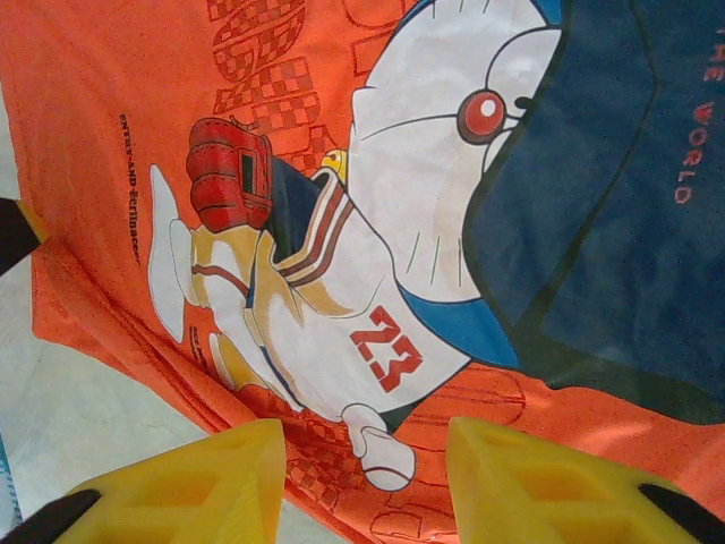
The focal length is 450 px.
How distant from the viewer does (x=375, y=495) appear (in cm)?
23.3

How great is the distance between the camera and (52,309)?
402 mm

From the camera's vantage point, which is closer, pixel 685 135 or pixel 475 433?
pixel 475 433

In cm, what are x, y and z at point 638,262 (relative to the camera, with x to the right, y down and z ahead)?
(9.9, -0.4, 15.5)

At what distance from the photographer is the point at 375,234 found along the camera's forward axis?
210mm

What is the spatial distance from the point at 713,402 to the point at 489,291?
0.08 meters

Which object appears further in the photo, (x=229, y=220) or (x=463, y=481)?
(x=229, y=220)

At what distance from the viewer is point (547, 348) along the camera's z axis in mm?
178

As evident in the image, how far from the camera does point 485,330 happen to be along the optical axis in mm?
191

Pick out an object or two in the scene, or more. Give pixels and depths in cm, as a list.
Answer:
- t-shirt (91, 113): 31.1 cm

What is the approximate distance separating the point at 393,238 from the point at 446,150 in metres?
0.05

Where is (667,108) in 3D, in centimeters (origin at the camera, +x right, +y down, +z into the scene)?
(10.1, -5.4, 14.3)

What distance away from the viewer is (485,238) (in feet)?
0.60

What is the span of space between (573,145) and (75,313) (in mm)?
387

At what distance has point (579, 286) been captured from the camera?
167 mm

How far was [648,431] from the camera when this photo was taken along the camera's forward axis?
164 mm

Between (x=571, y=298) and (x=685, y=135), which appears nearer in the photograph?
(x=685, y=135)

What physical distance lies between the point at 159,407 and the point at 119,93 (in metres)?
0.23
